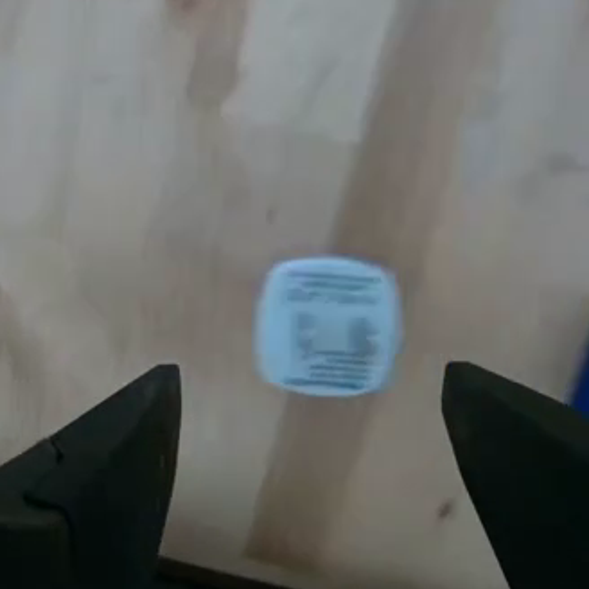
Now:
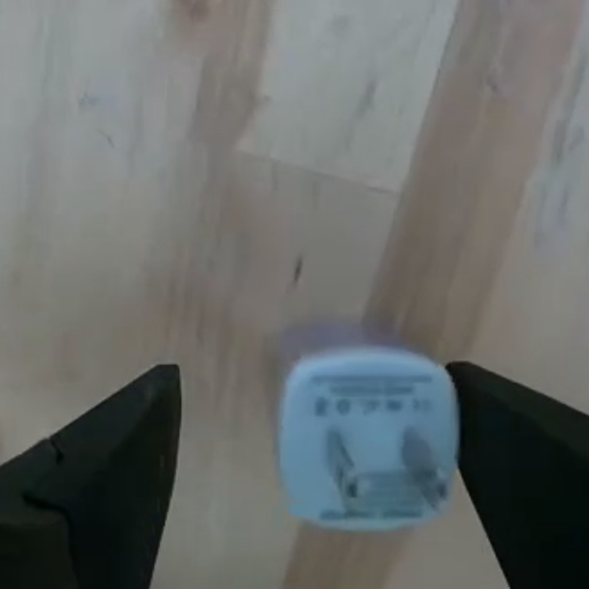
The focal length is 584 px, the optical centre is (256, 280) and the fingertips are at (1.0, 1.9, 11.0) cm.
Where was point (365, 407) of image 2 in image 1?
[326, 300]
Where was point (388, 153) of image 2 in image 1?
[344, 111]
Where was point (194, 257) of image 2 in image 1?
[190, 204]
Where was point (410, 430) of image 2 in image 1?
[362, 320]
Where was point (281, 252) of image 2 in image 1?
[258, 196]
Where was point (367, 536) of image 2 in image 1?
[332, 403]
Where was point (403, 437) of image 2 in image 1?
[356, 323]
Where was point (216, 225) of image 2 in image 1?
[206, 177]
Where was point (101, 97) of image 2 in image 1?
[113, 76]
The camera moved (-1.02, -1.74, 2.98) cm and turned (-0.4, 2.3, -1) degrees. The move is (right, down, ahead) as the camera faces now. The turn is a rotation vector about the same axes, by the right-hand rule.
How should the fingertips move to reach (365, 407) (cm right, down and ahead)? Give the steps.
Match in image 1: (326, 300)
Lens distortion: small
Corrected for the turn = (326, 300) rotated by (0.4, -2.3, 1) degrees = (302, 297)
Shift in y = 297 - 407 = -110 px
Pixels from centre = 297 - 280 = 17 px
Depth = (focal length * move down - pixels from centre * move ahead) / shift = (584 * (-1.74) - 17 * 2.98) / (-110) = (-1016.16 - 50.66) / (-110) = -1066.82 / (-110) = 9.7 cm
Right of the camera = (x - centre x) * depth / focal length = (365 - 256) * 9.7 / 584 = 1.8 cm
Down from the camera = (y - centre y) * depth / focal length = (407 - 280) * 9.7 / 584 = 2.1 cm
Offset = (right, down, depth) - fingertips = (1.8, 2.1, 9.7) - (1.0, 1.9, 11.0) = (0.8, 0.2, -1.3) cm
Between the fingers? yes
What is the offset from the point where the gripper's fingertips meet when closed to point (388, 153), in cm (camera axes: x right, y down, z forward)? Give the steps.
Match in image 1: (344, 111)
Lens distortion: small
Corrected for the turn = (344, 111) rotated by (0.4, -2.3, 1) degrees = (323, 109)
Shift in x = 323 - 388 = -65 px
Pixels from centre = 323 - 256 = 67 px
Depth = (focal length * move right - pixels from centre * move ahead) / shift = (584 * (-1.02) - 67 * 2.98) / (-65) = (-595.68 - 199.66) / (-65) = -795.34 / (-65) = 12.2 cm
Right of the camera = (x - centre x) * depth / focal length = (388 - 256) * 12.2 / 584 = 2.8 cm
Down from the camera = (y - centre y) * depth / focal length = (153 - 280) * 12.2 / 584 = -2.7 cm
Offset = (right, down, depth) - fingertips = (2.8, -2.7, 12.2) - (1.0, 1.9, 11.0) = (1.8, -4.6, 1.2) cm
Between the fingers? no
